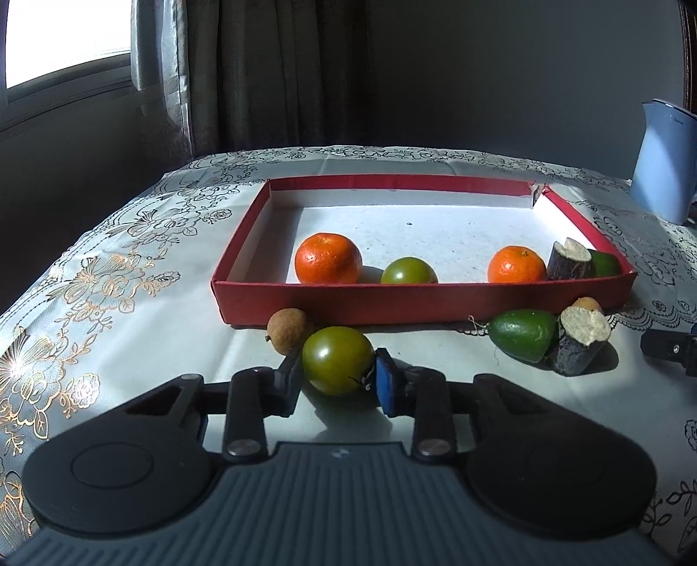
How much more distant than point <504, 507> is point <557, 87>?
a. 1696 millimeters
b. 827 millimeters
c. 3478 millimeters
d. 7132 millimeters
Answer: b.
How much more distant than point <249, 127> is point <573, 129>?
a. 54 millimeters
b. 242 millimeters
c. 114 millimeters
d. 26 millimeters
Answer: b.
How much more distant than point <109, 343> is point <429, 250>?
a. 155 millimeters
b. 86 millimeters
Answer: b.
Distance from point <407, 524> to point <557, 87>?
a. 1386 millimeters
b. 828 millimeters
Answer: a.
What's the range from the camera to point <407, 524>?
a. 40 millimeters
b. 27 millimeters
Answer: a.
Estimate the true distance between point <249, 127> and point <429, 250>.
a. 886 millimeters
b. 602 millimeters
Answer: b.
Work out how far point <504, 507> is from point <573, 129>.
a. 2151 millimeters
b. 580 millimeters
c. 898 millimeters
d. 1390 millimeters
Answer: d.
